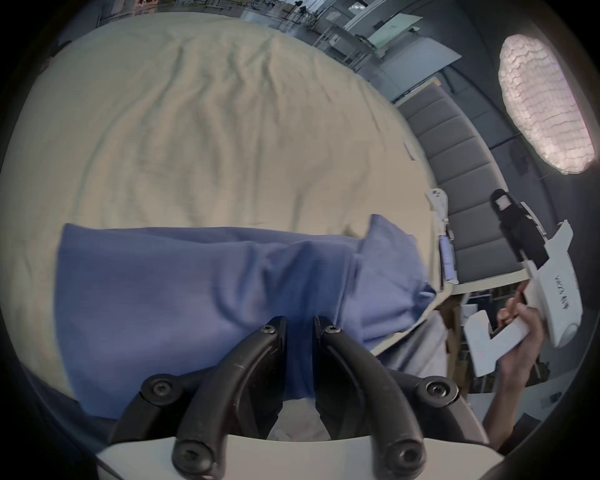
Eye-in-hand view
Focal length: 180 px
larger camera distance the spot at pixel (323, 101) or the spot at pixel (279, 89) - the spot at pixel (323, 101)
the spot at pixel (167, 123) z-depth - 117 millimeters
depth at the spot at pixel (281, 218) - 167 millimeters
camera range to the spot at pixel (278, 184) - 173 millimeters
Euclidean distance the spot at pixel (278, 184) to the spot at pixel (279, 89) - 198 millimeters
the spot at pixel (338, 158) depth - 248 millimeters
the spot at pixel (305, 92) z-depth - 262 millimeters
